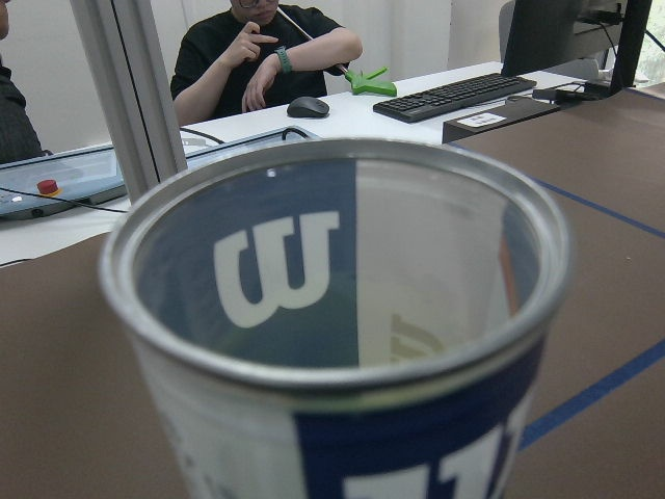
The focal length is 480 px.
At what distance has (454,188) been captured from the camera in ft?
0.596

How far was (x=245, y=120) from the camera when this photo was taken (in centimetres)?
118.4

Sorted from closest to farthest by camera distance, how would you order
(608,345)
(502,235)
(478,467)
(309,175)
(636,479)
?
(478,467)
(309,175)
(502,235)
(636,479)
(608,345)

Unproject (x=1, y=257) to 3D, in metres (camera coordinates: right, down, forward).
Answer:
(-0.477, 0.008, 0.692)

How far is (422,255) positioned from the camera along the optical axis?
7.56 inches

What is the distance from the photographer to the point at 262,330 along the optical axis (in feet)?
0.490

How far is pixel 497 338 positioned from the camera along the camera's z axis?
0.103 m

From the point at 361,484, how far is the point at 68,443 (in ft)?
0.879

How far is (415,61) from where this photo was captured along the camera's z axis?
2362 millimetres

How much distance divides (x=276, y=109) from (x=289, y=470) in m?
1.224

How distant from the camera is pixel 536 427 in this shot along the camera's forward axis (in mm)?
289

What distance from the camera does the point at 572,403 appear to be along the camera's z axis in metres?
0.302

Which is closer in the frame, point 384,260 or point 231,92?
point 384,260

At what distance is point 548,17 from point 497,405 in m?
0.942

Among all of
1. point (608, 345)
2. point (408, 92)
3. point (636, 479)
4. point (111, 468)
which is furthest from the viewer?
point (408, 92)

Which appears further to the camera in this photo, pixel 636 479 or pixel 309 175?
pixel 636 479

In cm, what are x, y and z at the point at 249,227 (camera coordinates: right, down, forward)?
(-2.4, -0.7, 13.7)

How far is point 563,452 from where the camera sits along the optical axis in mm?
274

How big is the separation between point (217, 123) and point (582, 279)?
96.9 centimetres

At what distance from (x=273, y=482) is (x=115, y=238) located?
67 millimetres

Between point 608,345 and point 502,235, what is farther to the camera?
point 608,345

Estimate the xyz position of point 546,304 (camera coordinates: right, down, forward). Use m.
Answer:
(0.065, 0.016, 0.148)

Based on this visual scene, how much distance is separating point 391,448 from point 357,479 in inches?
0.56
